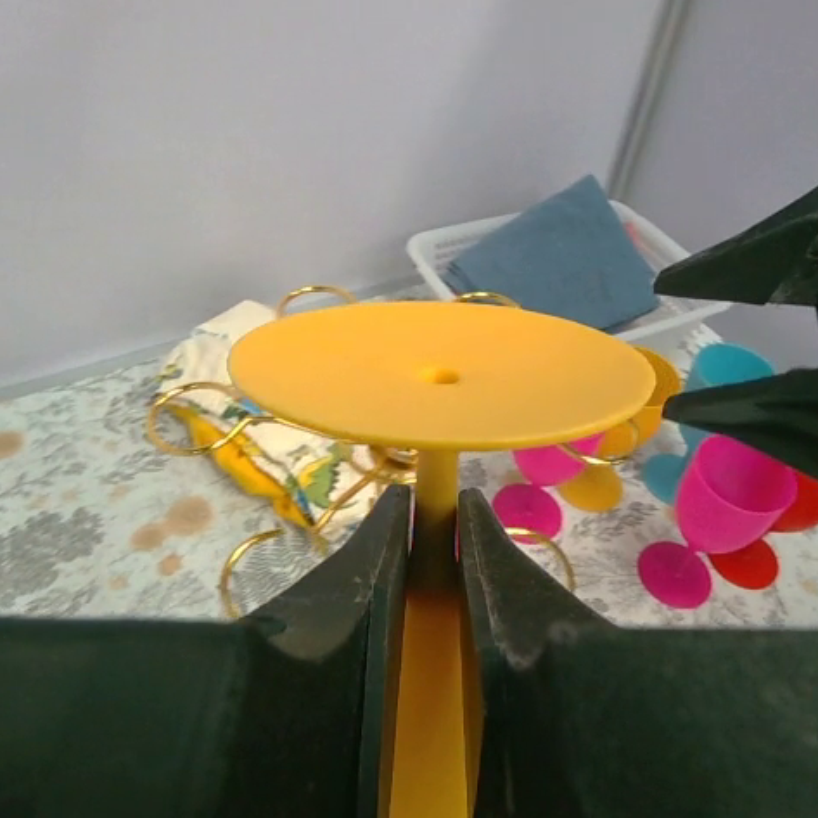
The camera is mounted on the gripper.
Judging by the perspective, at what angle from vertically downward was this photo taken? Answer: 44 deg
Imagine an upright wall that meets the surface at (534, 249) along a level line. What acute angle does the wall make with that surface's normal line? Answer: 31 deg
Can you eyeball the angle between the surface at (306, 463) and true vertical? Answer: 83 deg
